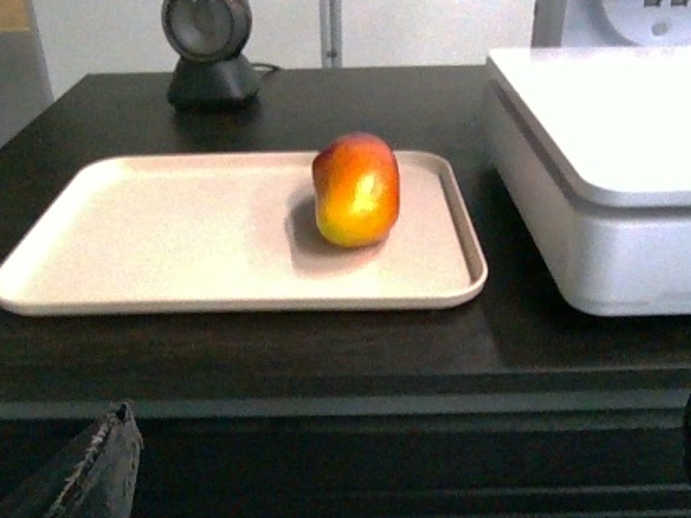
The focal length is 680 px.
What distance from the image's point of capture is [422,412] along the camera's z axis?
1.180ft

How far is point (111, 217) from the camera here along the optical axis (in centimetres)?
50.2

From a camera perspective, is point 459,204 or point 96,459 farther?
point 459,204

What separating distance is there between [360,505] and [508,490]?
0.272 feet

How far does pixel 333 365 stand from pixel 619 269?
0.508ft

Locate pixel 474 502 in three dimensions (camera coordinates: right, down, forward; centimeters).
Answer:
(7.3, 13.7, 37.9)

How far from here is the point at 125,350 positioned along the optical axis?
0.37m

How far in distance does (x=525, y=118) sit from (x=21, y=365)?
1.100 feet

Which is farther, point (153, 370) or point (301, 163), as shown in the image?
point (301, 163)

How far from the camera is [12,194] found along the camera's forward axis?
0.55m

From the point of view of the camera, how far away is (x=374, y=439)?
1.177 feet

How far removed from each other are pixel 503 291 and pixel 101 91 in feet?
1.90

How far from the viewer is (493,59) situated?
1.753ft

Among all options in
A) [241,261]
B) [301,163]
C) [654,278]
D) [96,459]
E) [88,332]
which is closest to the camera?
[96,459]

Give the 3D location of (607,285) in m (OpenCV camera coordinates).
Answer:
(0.135, 0.013, 0.348)

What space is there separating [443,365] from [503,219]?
0.17m

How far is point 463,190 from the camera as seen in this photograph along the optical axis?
0.53m

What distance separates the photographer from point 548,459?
366 mm

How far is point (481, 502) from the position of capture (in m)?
0.38

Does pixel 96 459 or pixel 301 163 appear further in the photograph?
pixel 301 163

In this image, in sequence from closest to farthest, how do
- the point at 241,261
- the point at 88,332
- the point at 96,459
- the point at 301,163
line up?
1. the point at 96,459
2. the point at 88,332
3. the point at 241,261
4. the point at 301,163

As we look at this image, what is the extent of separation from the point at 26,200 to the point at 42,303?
18.2 cm

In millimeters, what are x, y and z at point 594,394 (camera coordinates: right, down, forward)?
(129, 70, 349)
